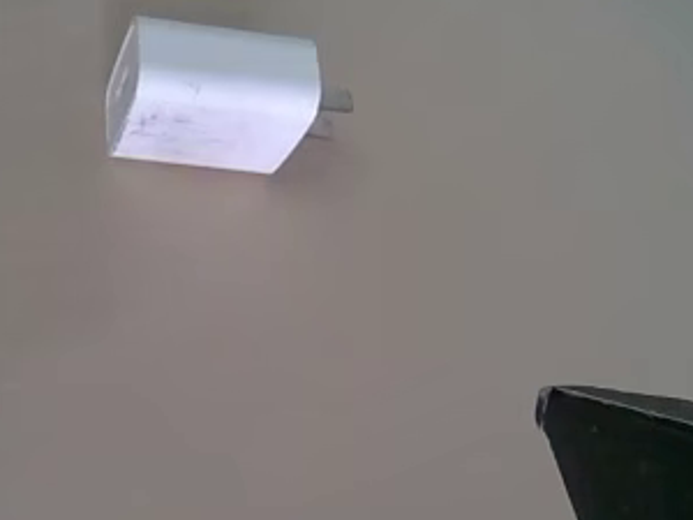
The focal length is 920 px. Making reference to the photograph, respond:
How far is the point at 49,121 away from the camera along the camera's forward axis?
0.236m

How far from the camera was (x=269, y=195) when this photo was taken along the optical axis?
26.7 centimetres

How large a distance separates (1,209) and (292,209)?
0.280 ft

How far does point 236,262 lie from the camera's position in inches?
9.94

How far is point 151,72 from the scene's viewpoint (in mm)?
218

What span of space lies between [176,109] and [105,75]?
0.127 feet

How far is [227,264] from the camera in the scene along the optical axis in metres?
0.251

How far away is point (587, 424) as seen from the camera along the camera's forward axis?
100 millimetres

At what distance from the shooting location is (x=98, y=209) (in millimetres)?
233

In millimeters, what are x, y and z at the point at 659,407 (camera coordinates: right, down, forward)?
(29, 14, 91)

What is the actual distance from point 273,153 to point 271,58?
0.026 m

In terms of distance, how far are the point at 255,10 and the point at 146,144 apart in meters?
0.072

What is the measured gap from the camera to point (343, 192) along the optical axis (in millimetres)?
280

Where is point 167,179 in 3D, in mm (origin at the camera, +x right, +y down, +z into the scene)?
(-50, -23, 251)

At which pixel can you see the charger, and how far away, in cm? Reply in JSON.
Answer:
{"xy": [211, 93], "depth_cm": 22.5}
